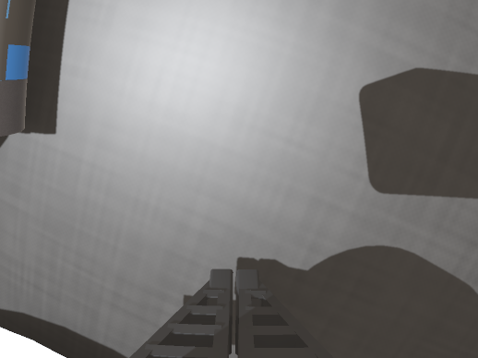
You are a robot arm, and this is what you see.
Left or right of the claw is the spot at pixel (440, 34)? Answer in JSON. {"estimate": "right"}
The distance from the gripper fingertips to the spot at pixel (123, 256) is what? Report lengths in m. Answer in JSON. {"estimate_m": 0.04}
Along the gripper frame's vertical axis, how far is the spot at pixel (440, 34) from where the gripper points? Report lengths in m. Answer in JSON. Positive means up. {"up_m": 0.07}
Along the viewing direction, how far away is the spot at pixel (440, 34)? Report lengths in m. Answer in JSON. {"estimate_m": 0.08}
